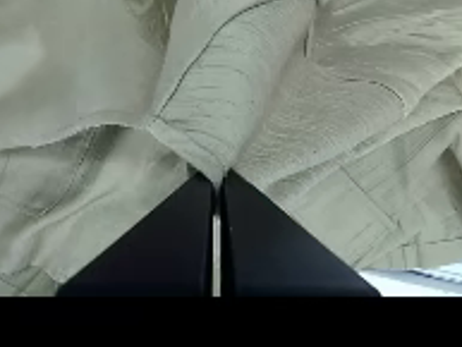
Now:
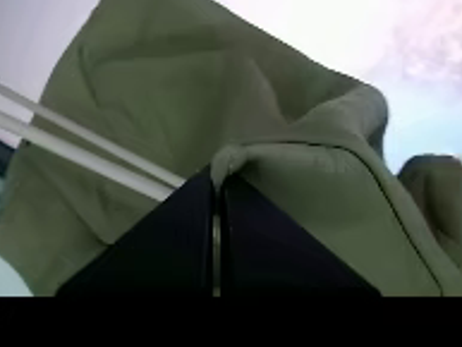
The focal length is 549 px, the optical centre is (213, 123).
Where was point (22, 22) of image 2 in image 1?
out of view
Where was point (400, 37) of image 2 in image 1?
out of view
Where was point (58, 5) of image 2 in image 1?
out of view
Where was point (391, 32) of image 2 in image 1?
out of view
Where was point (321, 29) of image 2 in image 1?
out of view
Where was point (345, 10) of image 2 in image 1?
out of view
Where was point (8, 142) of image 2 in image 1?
out of view
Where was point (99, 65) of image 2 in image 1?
out of view
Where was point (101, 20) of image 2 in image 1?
out of view
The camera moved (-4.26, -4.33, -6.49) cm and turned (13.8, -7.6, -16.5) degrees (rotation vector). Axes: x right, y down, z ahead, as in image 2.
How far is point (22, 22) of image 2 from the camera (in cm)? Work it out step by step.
In image 1: out of view, so can't triangulate
Estimated depth ≈ 54.6 cm
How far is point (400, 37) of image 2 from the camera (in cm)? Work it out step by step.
In image 1: out of view, so can't triangulate
Estimated depth ≈ 43.2 cm
